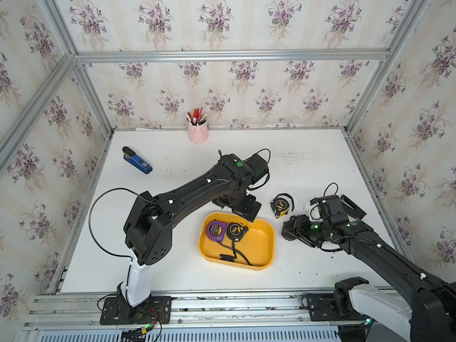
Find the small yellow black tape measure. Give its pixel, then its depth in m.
(280, 205), 0.939 m
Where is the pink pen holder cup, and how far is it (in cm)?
(197, 134), 112.1 cm
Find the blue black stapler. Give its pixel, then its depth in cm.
(130, 156), 106.7 cm
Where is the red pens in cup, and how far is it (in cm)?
(196, 118), 113.3 cm
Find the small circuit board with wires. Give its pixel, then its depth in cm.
(133, 335), 72.8 cm
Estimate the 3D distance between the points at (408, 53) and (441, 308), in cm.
84.8
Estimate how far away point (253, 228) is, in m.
0.901
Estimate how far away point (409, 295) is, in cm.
45.7
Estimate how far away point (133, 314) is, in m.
0.640
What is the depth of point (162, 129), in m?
1.259
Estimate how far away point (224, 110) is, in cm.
119.9
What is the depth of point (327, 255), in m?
0.853
